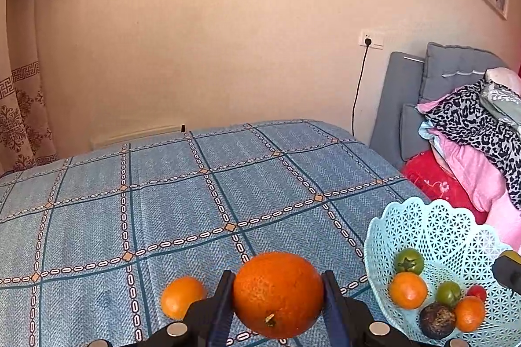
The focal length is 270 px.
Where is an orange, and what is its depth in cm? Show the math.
Location: (277, 288)
Opposite edges: (232, 295), (323, 295)
Span in the image = 323 - 232 = 91 px
Physical span: about 3.6 cm
Distance = focal length * physical span / span in the image = 270 * 3.6 / 91 = 10.7 cm
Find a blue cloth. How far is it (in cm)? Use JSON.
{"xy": [64, 255], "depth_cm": 24.2}
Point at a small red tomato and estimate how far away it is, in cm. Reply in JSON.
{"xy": [475, 290], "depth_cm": 23.1}
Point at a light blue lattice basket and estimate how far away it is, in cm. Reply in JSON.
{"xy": [458, 249], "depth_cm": 28.6}
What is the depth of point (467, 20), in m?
1.234
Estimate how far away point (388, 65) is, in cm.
129.1
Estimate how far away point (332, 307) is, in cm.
9.5
